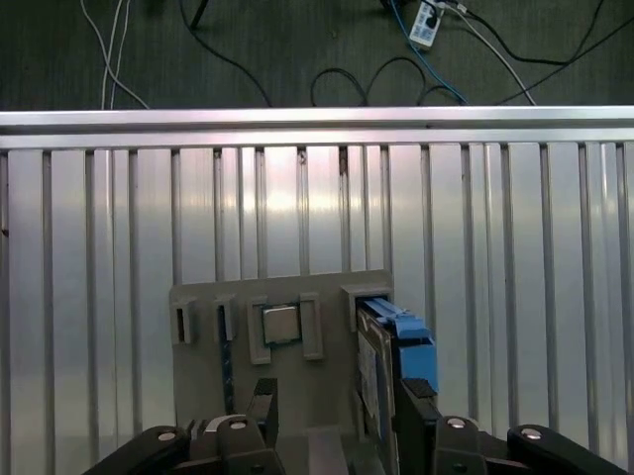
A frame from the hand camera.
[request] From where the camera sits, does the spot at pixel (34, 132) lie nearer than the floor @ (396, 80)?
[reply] yes
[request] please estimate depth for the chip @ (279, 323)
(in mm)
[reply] 354 millimeters
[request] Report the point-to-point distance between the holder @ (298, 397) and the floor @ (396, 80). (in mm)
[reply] 1133 millimeters
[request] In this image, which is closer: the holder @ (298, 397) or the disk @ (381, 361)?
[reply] the disk
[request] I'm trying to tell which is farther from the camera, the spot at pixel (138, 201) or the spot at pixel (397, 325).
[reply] the spot at pixel (138, 201)
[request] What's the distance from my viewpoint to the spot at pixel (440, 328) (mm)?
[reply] 378 millimeters
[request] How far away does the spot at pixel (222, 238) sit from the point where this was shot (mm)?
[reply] 373 millimeters
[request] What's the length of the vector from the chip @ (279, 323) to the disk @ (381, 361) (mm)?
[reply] 137 millimeters
